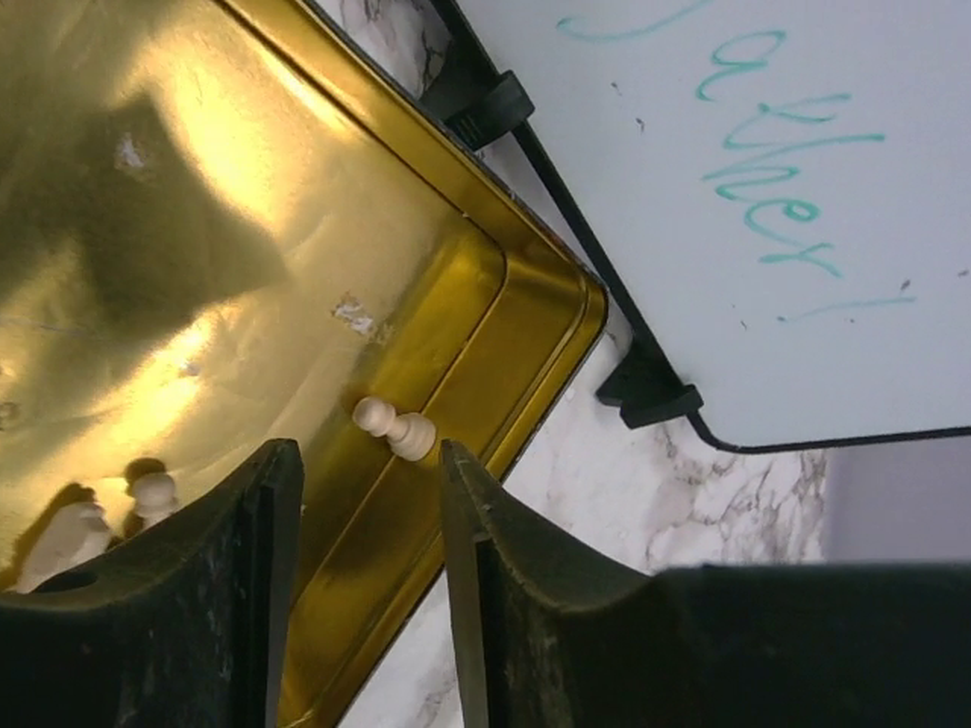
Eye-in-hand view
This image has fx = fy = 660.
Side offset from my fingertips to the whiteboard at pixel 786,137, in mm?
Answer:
110 mm to the right.
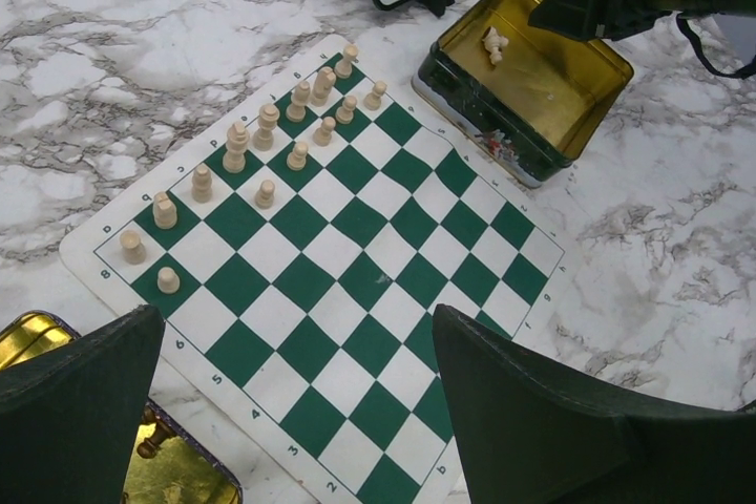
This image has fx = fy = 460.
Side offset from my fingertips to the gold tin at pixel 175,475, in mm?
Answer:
85 mm to the left.
